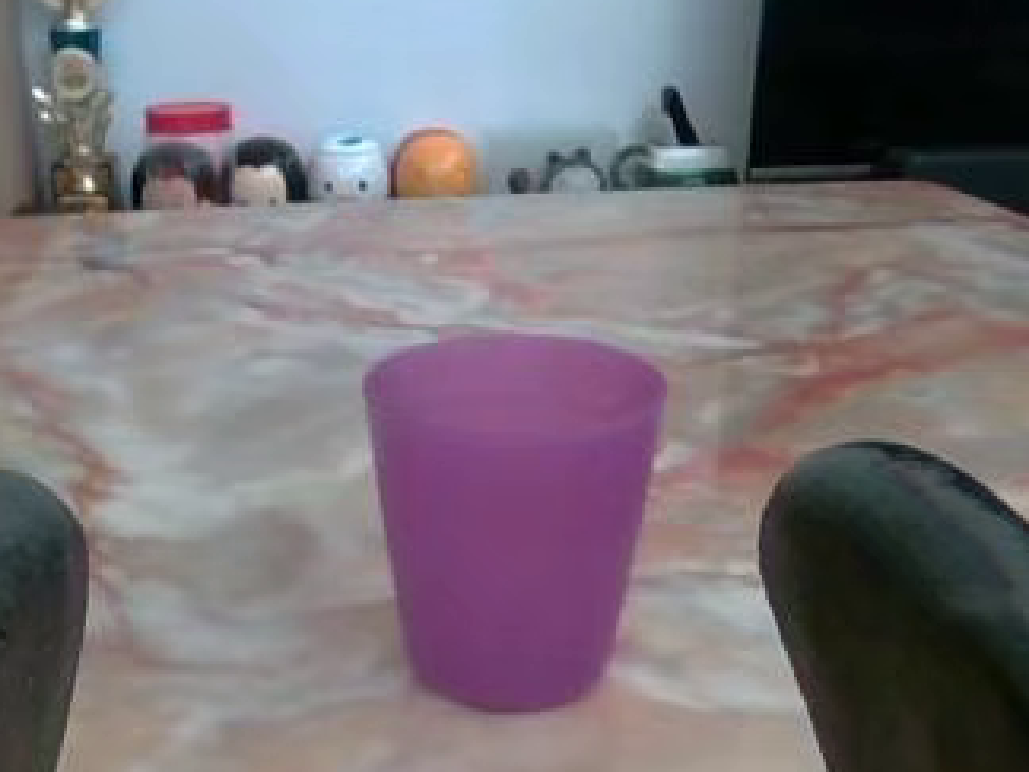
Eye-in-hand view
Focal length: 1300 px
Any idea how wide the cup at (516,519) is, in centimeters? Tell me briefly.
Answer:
From the image, the width of the cup at (516,519) is estimated at 6.1 centimeters.
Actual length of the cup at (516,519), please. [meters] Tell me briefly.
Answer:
The longest side of the cup at (516,519) is approximately 0.100 meters.
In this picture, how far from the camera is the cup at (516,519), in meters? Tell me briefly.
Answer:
From where the picture was taken, the cup at (516,519) is about 0.294 meters away.
